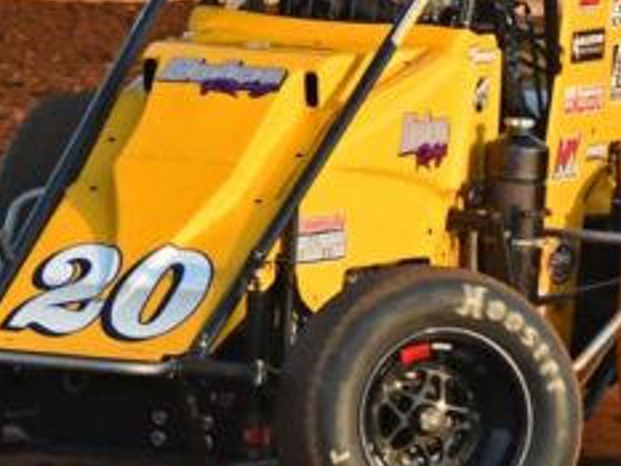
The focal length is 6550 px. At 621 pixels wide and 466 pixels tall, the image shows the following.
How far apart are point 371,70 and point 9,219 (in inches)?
53.8

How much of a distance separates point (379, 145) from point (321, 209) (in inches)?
13.7

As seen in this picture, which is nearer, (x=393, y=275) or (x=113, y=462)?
(x=393, y=275)

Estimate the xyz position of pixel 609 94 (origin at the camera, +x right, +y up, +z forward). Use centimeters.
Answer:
(84, 39, 1836)

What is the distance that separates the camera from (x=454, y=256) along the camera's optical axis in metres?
16.9

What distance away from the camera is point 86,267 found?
15.8 meters

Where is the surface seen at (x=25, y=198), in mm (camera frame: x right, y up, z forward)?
(-755, 92, 17326)

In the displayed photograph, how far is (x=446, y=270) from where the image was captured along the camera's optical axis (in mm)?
15379

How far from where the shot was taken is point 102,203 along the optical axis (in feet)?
53.0

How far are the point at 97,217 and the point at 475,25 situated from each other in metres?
1.82

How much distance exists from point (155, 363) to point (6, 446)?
1.28 metres

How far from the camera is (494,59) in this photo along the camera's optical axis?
1720 cm

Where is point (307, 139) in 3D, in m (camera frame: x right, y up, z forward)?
(-0.01, 0.23, 16.15)

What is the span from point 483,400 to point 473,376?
0.07 m

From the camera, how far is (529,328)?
50.3 feet

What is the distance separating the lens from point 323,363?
14748mm

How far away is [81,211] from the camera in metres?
16.1

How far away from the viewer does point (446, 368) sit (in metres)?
15.4

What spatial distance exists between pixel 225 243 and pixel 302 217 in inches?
8.7
